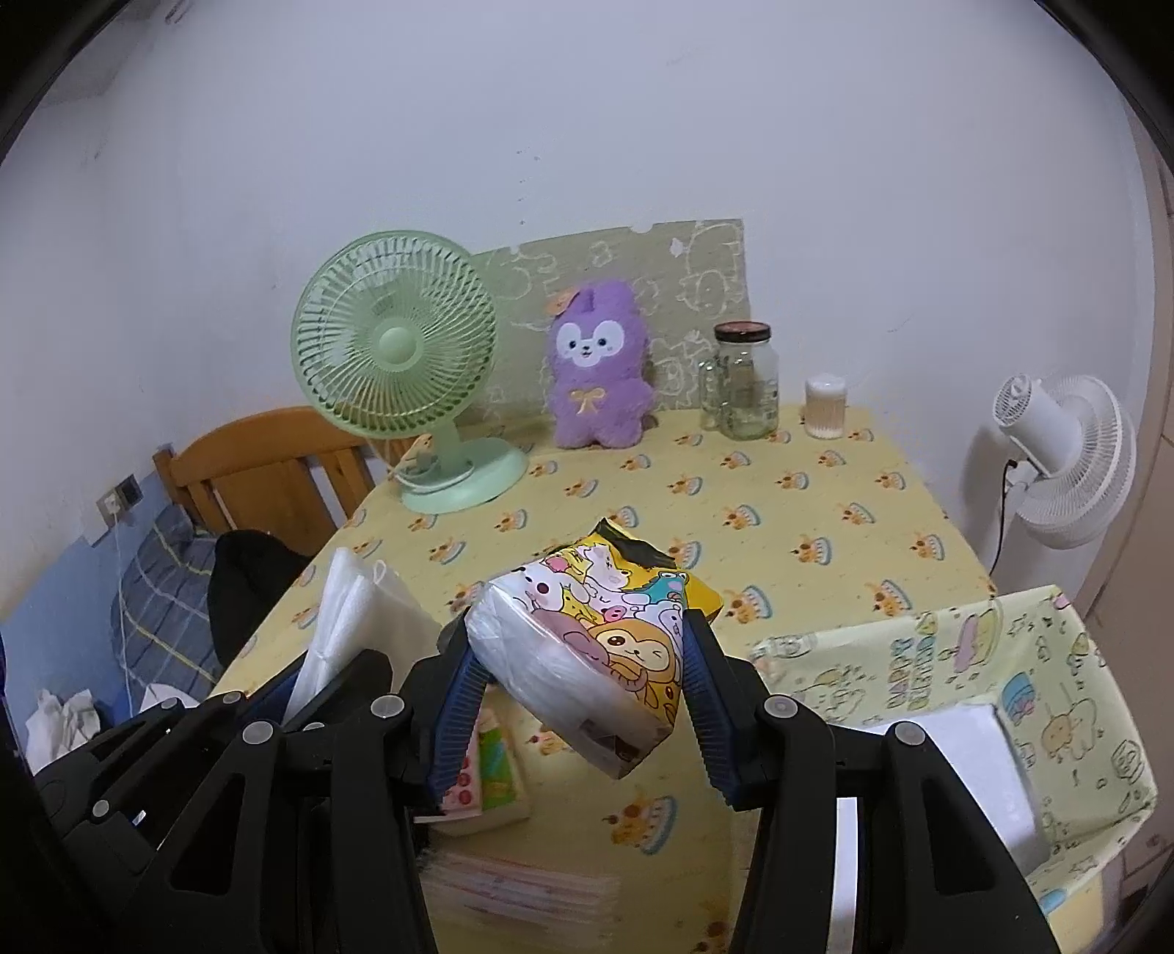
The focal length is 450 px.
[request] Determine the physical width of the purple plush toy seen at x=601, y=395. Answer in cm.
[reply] ~12.0 cm
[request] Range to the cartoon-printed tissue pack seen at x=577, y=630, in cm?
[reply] ~10.3 cm
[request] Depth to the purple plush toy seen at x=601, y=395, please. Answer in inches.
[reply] ~21.7 in
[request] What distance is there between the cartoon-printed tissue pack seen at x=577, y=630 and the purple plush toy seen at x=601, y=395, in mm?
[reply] ~479 mm
